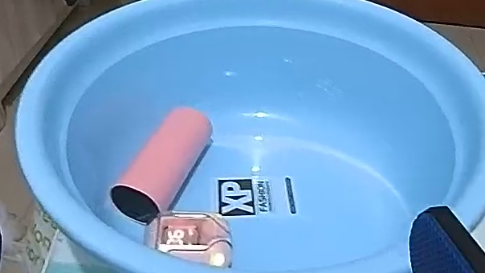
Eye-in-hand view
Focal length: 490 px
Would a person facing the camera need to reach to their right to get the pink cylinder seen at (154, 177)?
yes
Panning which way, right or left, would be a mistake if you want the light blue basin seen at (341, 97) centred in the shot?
left
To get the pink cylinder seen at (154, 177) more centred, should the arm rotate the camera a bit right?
no
